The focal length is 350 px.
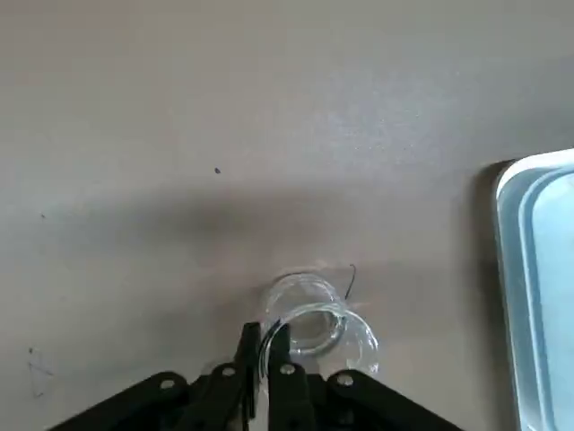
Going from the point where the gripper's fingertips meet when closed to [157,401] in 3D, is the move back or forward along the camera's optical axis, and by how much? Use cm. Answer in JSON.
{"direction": "back", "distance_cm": 6.0}

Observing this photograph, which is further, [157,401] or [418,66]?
[418,66]

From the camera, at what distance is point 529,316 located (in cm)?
16.5

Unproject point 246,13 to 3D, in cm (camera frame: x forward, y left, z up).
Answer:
(18.2, 2.2, 10.7)

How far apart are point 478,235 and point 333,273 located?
3.29 inches

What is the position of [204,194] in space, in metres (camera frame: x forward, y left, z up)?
(0.193, 0.046, 0.013)

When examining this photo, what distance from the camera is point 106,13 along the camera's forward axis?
183 millimetres

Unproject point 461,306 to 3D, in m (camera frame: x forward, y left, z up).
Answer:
(0.197, -0.099, -0.051)

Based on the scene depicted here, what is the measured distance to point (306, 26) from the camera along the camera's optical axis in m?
0.182

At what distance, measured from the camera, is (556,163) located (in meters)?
0.160

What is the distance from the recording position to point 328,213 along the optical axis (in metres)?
0.193

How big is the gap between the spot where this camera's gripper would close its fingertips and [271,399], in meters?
0.062

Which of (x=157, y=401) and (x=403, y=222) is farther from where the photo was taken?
(x=403, y=222)

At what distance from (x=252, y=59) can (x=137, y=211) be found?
0.104 m

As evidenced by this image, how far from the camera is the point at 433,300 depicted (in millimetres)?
197

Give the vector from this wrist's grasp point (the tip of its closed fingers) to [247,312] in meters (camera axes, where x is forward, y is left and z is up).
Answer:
(0.045, 0.015, 0.000)

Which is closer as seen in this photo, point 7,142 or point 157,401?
point 157,401

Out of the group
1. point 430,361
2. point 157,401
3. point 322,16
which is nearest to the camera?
point 157,401

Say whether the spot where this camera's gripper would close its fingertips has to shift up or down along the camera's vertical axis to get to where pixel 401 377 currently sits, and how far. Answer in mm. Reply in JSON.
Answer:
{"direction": "down", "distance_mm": 40}

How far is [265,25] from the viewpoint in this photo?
0.598ft

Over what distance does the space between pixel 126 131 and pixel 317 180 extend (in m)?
0.108

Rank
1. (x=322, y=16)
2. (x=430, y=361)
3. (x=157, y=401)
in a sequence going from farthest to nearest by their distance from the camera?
1. (x=430, y=361)
2. (x=322, y=16)
3. (x=157, y=401)

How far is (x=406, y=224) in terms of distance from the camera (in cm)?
19.3

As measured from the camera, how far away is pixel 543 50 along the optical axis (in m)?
0.181

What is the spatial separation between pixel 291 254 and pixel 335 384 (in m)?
0.099

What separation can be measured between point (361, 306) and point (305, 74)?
0.435 ft

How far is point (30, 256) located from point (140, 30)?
0.141 meters
